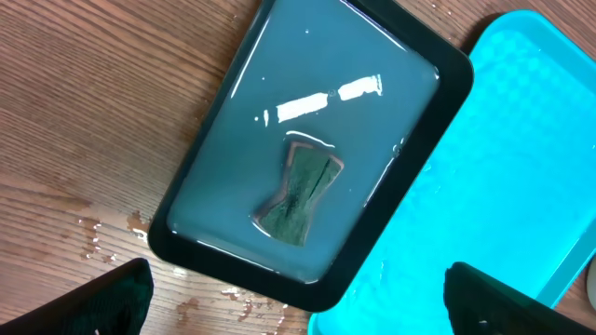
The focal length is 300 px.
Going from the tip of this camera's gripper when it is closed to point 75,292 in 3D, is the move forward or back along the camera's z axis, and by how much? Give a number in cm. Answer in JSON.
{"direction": "back", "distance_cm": 2.6}

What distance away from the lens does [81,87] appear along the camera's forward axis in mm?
239

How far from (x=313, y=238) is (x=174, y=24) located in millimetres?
229

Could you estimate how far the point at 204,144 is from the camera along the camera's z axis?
26.3 cm

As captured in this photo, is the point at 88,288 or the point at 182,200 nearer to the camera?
the point at 88,288

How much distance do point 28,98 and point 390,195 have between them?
0.315m

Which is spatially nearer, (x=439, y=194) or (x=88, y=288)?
(x=88, y=288)

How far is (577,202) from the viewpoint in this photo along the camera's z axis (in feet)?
1.200

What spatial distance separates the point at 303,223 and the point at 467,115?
0.200m

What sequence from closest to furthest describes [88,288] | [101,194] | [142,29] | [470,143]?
[88,288] → [142,29] → [101,194] → [470,143]

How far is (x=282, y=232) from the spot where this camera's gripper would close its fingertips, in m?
0.183

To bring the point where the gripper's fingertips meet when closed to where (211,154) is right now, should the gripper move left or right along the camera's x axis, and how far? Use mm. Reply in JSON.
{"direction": "left", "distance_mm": 76}

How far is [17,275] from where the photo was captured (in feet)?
0.880

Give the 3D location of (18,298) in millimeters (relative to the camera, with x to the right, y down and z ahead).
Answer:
(-256, 118, 274)

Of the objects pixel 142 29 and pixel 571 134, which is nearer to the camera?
pixel 142 29

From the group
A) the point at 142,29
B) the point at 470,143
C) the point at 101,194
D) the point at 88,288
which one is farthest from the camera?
the point at 470,143

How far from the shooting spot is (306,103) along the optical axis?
0.271m

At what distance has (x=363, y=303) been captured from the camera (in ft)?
1.131

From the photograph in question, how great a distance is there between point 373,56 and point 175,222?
235mm

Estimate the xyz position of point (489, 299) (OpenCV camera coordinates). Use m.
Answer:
(0.047, 0.033, 0.075)

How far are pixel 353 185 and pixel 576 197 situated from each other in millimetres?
291

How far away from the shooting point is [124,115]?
0.822 feet

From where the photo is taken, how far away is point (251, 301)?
32.0cm

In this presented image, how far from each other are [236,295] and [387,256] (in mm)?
169

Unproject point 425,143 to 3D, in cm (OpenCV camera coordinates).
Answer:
(11.6, -2.3, 27.8)

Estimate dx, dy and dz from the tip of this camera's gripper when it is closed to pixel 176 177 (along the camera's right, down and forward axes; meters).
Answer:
(-0.096, -0.027, 0.142)

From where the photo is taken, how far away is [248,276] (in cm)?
28.7
